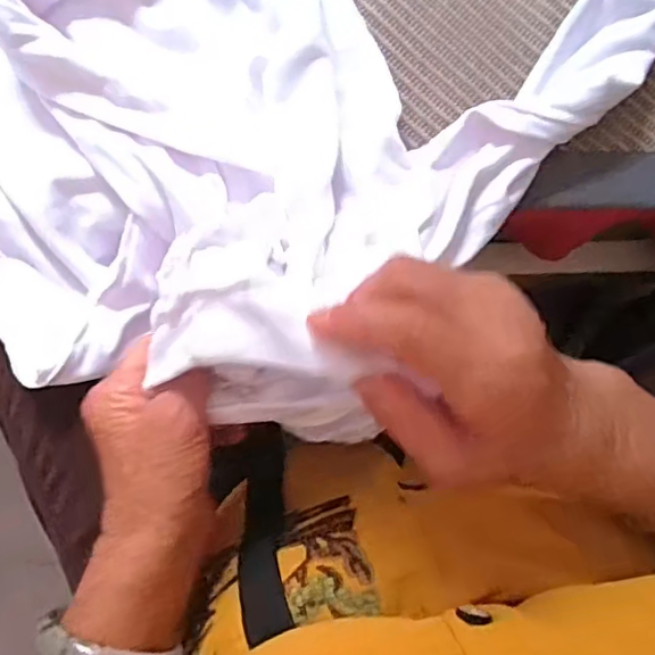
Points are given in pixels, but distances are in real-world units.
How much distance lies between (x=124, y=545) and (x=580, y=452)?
211 mm

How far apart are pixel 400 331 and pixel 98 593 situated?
0.200 metres

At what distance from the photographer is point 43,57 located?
0.380 meters

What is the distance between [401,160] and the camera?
41.9 cm

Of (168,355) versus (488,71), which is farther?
(488,71)

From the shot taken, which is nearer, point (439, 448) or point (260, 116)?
point (439, 448)

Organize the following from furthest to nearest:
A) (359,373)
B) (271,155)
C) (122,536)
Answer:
(271,155)
(122,536)
(359,373)

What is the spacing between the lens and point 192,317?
0.325 m

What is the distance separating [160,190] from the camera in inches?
15.67

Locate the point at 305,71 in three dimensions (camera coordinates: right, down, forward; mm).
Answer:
(-14, -158, 401)

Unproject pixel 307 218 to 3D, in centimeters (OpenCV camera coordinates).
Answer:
(-1.2, -6.6, 39.9)

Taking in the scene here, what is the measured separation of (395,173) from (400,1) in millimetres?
126

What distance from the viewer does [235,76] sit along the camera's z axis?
408 millimetres

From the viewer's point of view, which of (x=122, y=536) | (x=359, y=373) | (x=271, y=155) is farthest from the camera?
(x=271, y=155)

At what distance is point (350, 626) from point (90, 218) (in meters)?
0.283

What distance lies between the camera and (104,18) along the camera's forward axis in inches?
16.19

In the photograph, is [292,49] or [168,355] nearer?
[168,355]

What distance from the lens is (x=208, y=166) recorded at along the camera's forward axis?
0.403 m

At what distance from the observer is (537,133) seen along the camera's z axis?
412 millimetres

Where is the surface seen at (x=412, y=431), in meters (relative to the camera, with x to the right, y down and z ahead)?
(0.032, 0.039, 0.267)

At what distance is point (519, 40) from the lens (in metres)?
0.443

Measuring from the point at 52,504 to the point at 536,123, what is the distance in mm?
385

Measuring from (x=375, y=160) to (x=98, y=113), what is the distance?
6.83 inches
